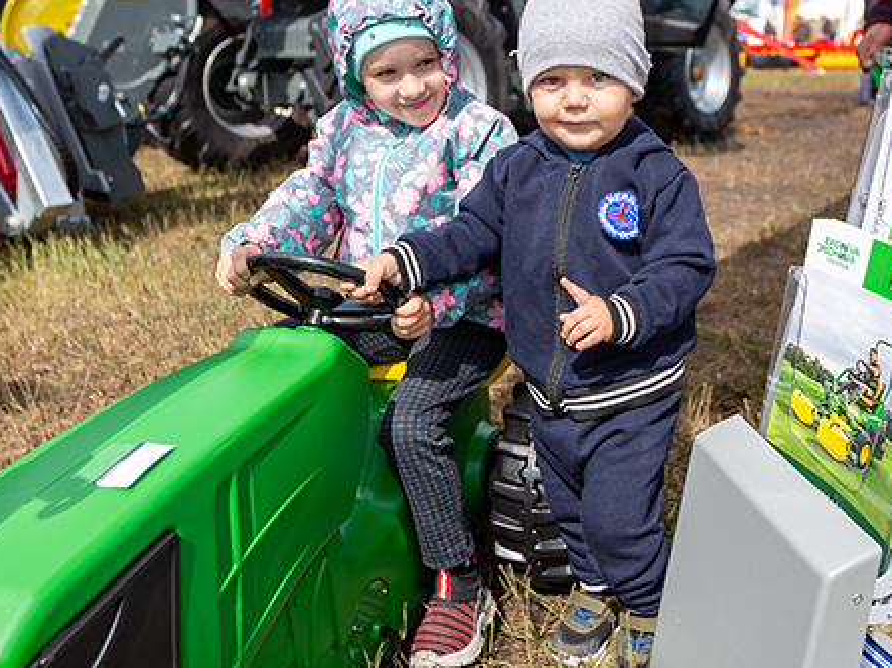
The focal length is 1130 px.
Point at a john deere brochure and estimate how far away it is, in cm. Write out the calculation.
Location: (864, 371)
Edges: (874, 240), (886, 570)
Size in the image = √((886 − 874)² + (570 − 240)²) = 330 px
Physical size ≈ 32.6 cm
Distance from the camera = focal length × physical size ÷ size in the image = 1130 × 32.6 ÷ 330 = 111.6 cm
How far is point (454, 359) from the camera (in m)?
1.265
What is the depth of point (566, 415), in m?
1.159
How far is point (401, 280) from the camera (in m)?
1.139
